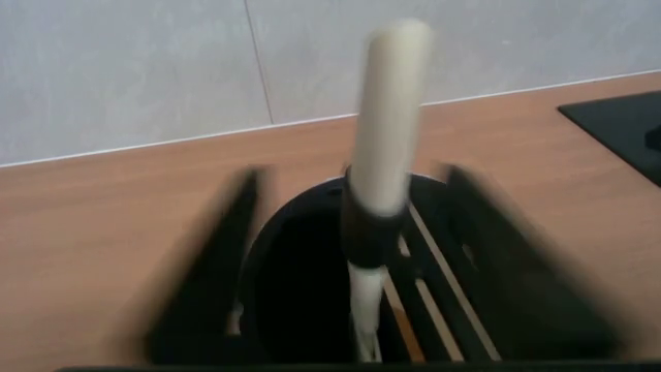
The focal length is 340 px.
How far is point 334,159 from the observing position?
21.68 inches

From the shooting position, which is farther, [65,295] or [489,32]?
[489,32]

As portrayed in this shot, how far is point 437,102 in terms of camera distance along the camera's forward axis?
0.669m

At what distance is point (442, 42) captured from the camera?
58.7cm

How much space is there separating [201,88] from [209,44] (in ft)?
0.257

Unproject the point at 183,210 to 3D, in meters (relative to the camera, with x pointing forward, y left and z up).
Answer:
(0.472, 0.213, -0.031)

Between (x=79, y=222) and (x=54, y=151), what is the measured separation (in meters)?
0.246

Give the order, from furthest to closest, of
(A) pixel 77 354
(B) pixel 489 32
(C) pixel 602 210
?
(B) pixel 489 32 → (C) pixel 602 210 → (A) pixel 77 354

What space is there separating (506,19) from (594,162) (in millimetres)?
284

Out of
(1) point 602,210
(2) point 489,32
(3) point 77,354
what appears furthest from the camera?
(2) point 489,32

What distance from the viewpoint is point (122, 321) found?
13.66 inches

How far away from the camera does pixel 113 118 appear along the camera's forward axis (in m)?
0.587

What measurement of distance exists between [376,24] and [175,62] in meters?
0.334

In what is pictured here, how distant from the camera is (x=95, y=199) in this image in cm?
49.3

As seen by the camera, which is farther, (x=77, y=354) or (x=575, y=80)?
(x=575, y=80)

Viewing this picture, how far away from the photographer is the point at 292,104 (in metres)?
0.623

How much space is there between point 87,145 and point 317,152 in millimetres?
434

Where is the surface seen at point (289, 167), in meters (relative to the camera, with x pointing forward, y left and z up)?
(0.538, 0.069, 0.034)

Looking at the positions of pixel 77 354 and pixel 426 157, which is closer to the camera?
pixel 77 354

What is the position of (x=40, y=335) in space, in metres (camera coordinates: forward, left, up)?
(0.338, 0.305, -0.153)

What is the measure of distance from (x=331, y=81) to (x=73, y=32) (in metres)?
0.404

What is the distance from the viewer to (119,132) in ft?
1.988

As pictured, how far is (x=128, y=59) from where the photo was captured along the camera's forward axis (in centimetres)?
52.5
